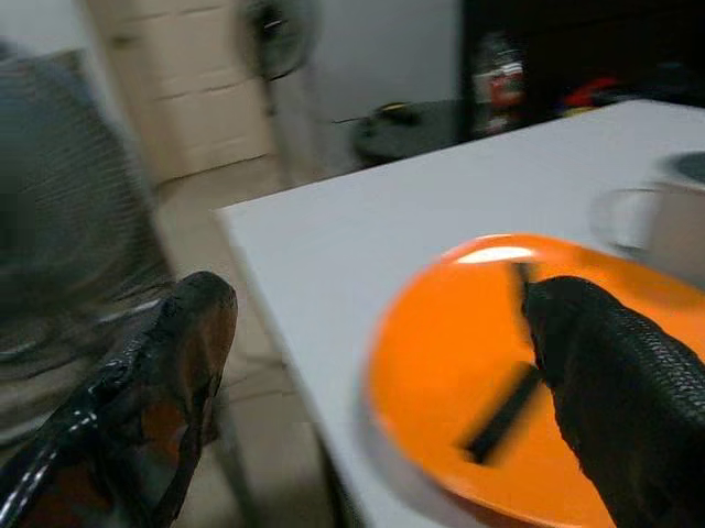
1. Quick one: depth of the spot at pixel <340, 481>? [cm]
Approximately 22cm.
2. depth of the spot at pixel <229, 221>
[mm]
About 491mm.
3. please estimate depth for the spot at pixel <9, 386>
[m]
0.65m from the camera.
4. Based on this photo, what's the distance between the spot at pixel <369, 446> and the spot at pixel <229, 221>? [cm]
33cm
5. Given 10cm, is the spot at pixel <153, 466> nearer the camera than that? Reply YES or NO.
YES.
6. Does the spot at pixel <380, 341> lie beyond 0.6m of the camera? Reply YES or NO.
NO.
